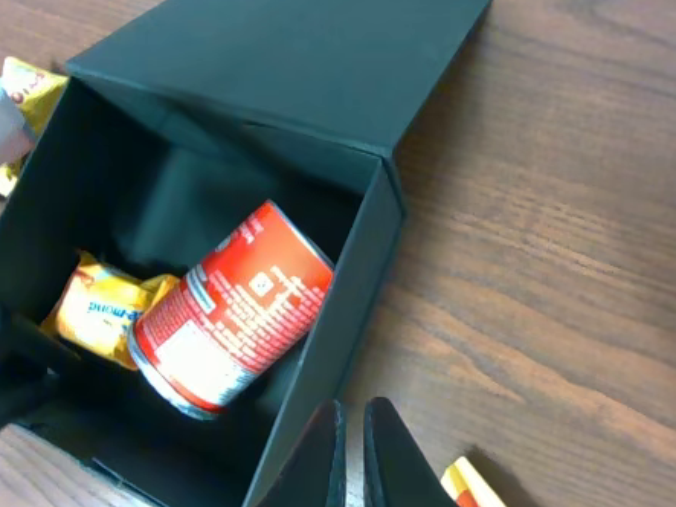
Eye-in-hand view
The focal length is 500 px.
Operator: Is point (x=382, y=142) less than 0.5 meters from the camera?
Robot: Yes.
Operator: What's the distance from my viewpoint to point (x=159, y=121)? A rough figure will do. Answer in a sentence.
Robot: The range from the camera to point (x=159, y=121) is 0.31 meters.
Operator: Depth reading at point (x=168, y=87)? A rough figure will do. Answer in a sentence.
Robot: The depth of point (x=168, y=87) is 0.26 meters.
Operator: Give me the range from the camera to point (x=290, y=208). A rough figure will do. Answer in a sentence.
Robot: From the look of it, point (x=290, y=208) is 0.32 meters from the camera.
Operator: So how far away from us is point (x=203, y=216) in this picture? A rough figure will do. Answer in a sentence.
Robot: In this image, the depth of point (x=203, y=216) is roughly 0.33 meters.
